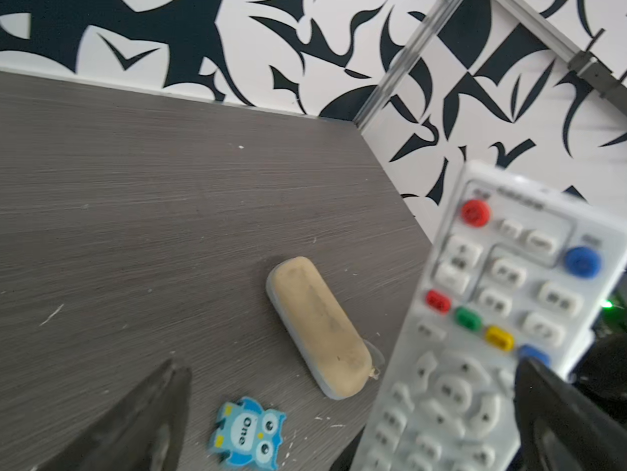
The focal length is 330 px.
Assuming the tan oblong case at column 318, row 332 stays put, should the small blue owl block at column 248, row 431 be carried down or up in the picture to reach it? Answer in JSON. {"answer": "up"}
State which side of the image the tan oblong case at column 318, row 332 should be moved toward to align with the gripper. Answer in JSON. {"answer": "right"}
Must the small blue owl block at column 248, row 431 travel right to line up horizontally with the gripper, which stays where it is? Answer in JSON. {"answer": true}
Moving 190 mm along the pointing direction, do the gripper's fingertips overshoot the small blue owl block at column 248, row 431? Answer in JSON. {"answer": true}
